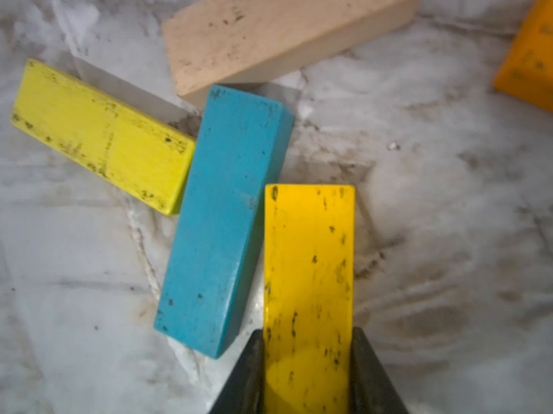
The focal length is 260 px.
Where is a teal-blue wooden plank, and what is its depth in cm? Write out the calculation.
Position in the image: (225, 215)
Edges: (190, 348), (254, 94)
Span in pixels = √((254 - 190)² + (348 - 94)²) = 262 px
Real span ≈ 9.0 cm
Distance = focal length · real span / span in pixels = 260 · 9.0 / 262 = 8.9 cm
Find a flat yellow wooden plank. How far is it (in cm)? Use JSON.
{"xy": [309, 255], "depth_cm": 8.2}
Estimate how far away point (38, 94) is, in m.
0.112
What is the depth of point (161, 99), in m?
0.114
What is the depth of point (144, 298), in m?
0.117
